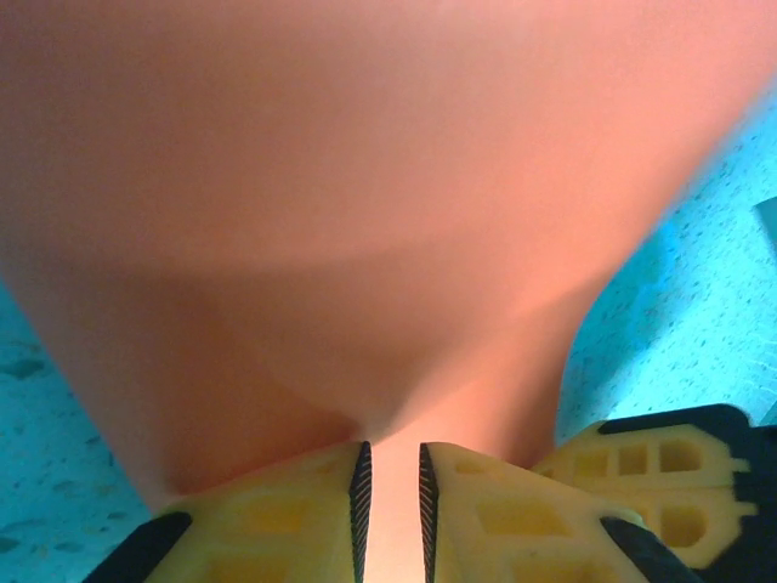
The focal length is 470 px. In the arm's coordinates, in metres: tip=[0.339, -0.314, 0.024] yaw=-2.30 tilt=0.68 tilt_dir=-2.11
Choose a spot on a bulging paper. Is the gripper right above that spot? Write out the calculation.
Bulging paper: pixel (366, 182)
Where the gripper would land: (377, 449)
Offset right in the image ≈ -0.005 m
Offset up in the image ≈ 0.055 m
Image right, in the arm's axes = (cos(yaw), sin(yaw)) = (cos(-2.30), sin(-2.30)) = (-0.666, -0.746)
Image up, in the arm's axes = (-sin(yaw), cos(yaw)) = (0.746, -0.666)
Move = offset right * image right + offset up * image up = -0.005 * (-0.666, -0.746) + 0.055 * (0.746, -0.666) = (0.044, -0.033) m
New position = tip + move = (0.339, -0.314) + (0.044, -0.033) = (0.383, -0.347) m
Length of the move = sqrt(0.044^2 + (-0.033)^2) = 0.055 m
Lined up (within 0.02 m)? 0.055 >= 0.02, so no
